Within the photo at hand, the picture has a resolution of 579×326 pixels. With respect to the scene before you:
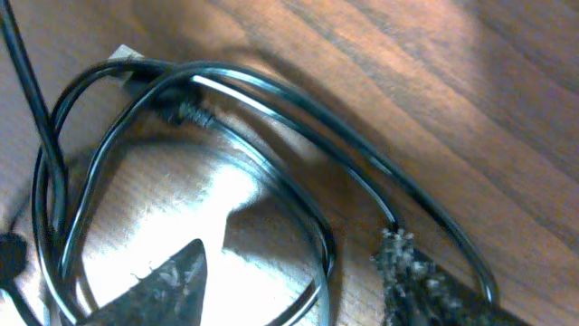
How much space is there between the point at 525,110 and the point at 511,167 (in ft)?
0.057

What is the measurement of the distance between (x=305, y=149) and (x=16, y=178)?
0.120 meters

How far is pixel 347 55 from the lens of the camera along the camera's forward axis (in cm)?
9.2

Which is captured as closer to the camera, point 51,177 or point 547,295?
point 547,295

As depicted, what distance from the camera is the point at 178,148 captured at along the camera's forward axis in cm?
10.5

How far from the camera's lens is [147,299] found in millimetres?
63

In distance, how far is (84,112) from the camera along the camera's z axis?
11.0 cm

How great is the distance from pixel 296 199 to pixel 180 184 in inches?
1.69

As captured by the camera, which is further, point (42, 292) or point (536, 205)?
point (42, 292)

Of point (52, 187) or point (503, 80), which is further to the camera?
point (52, 187)

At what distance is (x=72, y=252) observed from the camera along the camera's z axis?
0.387ft

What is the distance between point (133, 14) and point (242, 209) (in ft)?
0.257

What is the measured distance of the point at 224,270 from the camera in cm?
10.8

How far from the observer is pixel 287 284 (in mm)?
104

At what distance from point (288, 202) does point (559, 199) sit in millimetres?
82

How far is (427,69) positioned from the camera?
8.8 cm

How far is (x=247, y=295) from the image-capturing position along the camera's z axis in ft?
0.353

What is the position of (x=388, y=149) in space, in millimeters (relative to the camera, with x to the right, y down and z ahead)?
(32, -4, 93)

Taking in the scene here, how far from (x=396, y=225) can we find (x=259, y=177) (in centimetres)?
4.8

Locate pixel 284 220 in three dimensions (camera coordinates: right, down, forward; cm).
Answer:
(-0.1, 2.0, 10.2)

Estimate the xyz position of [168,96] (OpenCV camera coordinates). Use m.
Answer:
(-0.042, -0.023, 0.103)
